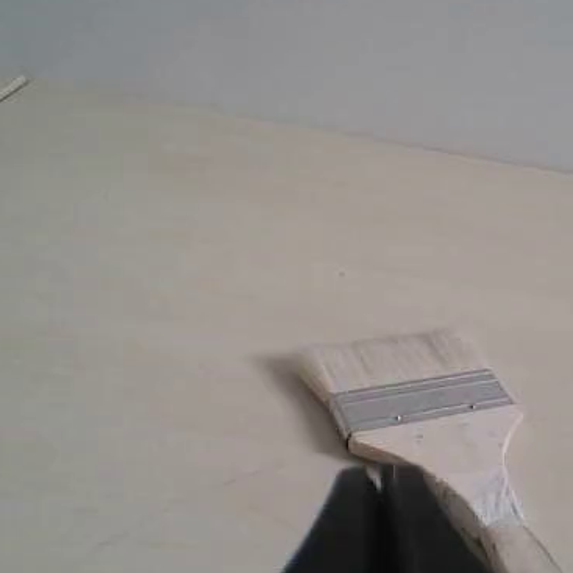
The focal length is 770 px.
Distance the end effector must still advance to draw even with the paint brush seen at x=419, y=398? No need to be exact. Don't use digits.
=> twenty-six centimetres
